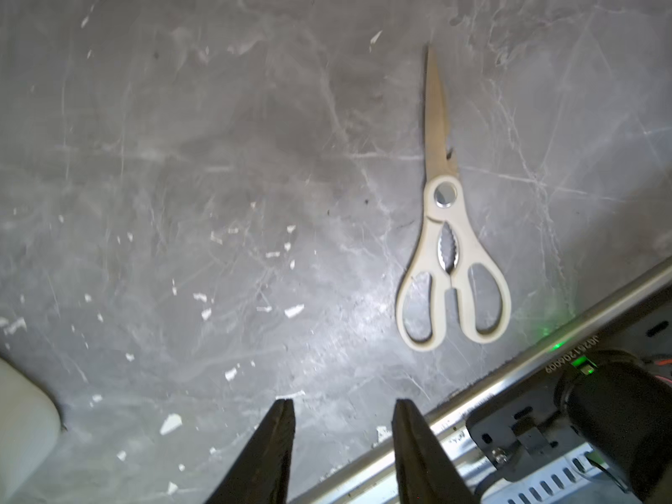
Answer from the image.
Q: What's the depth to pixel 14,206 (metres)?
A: The camera is 0.218 metres from pixel 14,206.
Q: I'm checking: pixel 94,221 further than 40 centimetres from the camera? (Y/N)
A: N
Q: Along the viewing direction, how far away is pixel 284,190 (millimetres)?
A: It's about 209 millimetres away.
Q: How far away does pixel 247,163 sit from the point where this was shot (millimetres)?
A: Roughly 206 millimetres from the viewpoint.
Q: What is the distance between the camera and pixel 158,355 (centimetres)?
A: That's 24.2 centimetres.
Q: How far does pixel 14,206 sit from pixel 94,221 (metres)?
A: approx 0.062 metres
